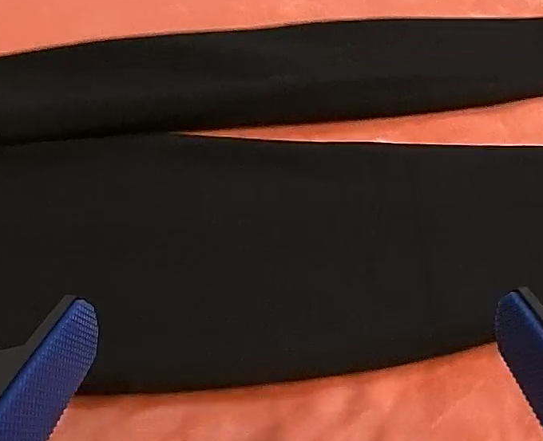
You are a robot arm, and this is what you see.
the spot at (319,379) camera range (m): 0.185
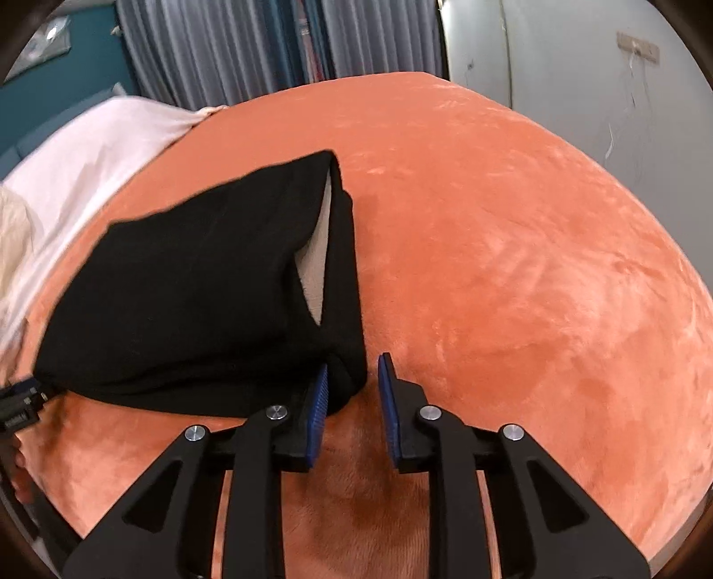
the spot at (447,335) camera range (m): 0.144
